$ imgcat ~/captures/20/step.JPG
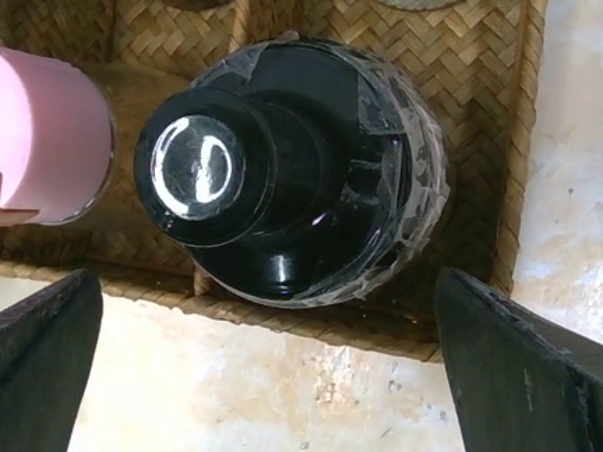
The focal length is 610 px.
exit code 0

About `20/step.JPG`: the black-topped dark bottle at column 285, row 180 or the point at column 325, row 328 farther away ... The point at column 325, row 328
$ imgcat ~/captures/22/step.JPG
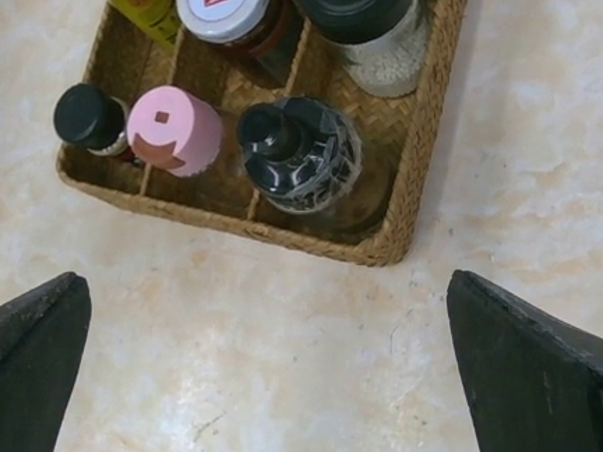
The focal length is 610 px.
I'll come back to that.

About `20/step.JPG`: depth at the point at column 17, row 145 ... 142 millimetres
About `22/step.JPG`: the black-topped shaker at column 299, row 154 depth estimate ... 302 millimetres
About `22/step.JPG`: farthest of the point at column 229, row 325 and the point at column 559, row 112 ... The point at column 229, row 325
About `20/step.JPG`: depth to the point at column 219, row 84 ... 124 millimetres
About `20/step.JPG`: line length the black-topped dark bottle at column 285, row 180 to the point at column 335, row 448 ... 168 millimetres
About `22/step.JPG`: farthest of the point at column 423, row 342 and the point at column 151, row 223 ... The point at column 151, row 223
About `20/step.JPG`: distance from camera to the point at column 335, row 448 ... 237 millimetres
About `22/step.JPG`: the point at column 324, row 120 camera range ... 305 millimetres
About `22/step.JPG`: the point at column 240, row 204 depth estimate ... 423 millimetres
